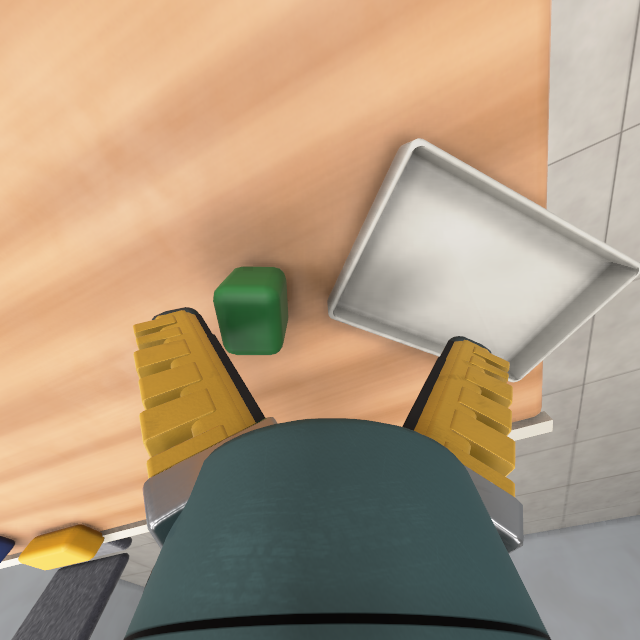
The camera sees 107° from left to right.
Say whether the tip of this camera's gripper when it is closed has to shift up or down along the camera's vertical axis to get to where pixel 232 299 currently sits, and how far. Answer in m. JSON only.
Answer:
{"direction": "up", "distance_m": 0.024}

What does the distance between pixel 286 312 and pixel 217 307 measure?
44 millimetres

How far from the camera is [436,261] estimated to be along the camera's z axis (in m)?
0.150

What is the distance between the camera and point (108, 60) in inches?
4.14

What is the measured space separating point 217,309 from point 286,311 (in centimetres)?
4.4

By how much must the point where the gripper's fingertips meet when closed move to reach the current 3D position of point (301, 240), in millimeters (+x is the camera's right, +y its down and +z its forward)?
(-14, -63, 28)

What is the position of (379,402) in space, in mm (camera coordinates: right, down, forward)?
(55, 77, 220)

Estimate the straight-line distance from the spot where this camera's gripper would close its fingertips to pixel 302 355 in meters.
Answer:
0.076

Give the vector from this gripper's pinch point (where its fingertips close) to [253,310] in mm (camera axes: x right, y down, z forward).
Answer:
(-36, -19, 2)

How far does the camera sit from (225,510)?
0.035 metres

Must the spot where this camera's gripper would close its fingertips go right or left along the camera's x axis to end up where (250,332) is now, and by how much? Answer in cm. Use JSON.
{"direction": "left", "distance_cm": 3.9}

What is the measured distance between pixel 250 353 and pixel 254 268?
1.99 inches

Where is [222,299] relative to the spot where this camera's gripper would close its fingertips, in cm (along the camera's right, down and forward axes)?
(-5.1, -2.4, 0.0)

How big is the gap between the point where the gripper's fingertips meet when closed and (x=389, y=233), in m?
0.080

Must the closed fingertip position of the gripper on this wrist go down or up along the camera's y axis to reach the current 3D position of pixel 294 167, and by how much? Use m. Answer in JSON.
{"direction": "up", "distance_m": 0.095}

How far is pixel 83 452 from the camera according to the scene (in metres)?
0.252

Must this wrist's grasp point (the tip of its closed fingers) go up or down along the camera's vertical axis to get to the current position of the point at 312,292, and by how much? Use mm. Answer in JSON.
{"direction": "up", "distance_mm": 33}

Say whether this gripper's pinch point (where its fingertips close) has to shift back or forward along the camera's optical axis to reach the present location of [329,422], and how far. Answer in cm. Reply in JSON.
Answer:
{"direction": "back", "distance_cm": 7.4}

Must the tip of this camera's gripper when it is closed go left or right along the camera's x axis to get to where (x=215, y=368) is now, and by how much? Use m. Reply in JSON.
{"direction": "left", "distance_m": 0.035}

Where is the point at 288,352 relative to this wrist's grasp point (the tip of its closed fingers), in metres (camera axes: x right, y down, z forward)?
(-0.028, 0.012, 0.071)
